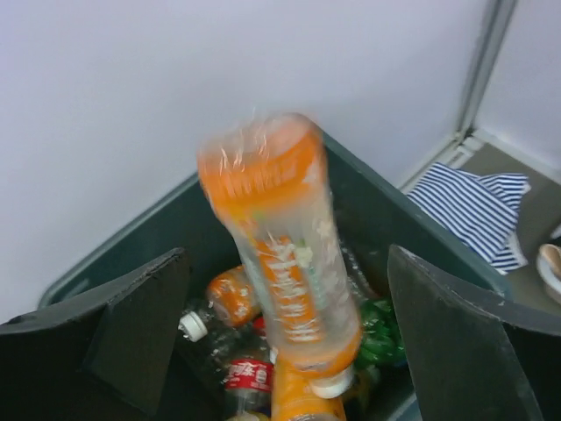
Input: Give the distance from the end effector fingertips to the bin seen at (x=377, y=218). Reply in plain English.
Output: Right now, the bin is 202 millimeters from the gripper tips.
